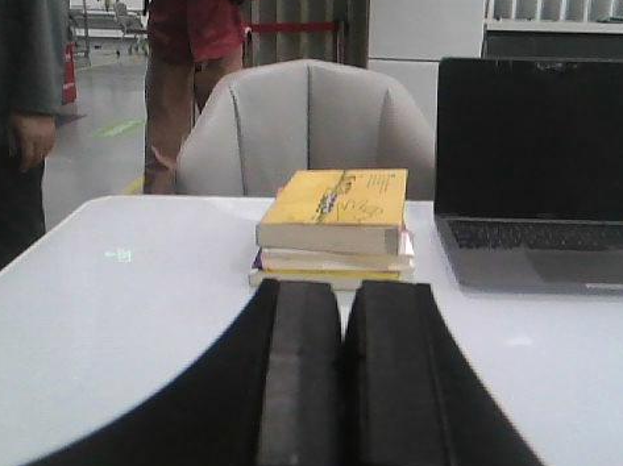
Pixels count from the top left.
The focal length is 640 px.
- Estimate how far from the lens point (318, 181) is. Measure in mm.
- Approximately 798 mm
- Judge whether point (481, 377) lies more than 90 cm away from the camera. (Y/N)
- N
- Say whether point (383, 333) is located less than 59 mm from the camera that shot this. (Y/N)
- N
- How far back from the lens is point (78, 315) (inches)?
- Approximately 24.1 in
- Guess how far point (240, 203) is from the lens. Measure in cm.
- Approximately 92.4 cm
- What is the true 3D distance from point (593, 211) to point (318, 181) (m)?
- Approximately 0.364 m
